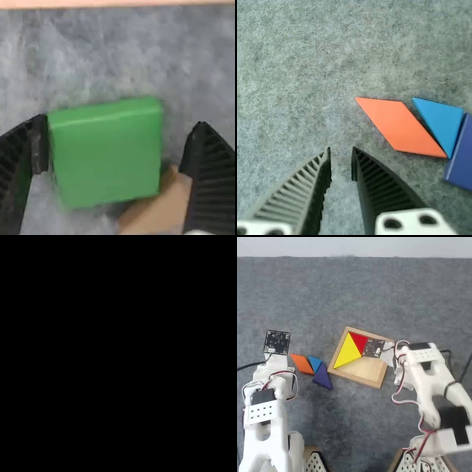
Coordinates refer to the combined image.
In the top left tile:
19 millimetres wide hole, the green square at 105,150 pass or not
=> No.
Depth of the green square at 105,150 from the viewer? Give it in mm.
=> Measured from the camera, the green square at 105,150 is 117 millimetres away.
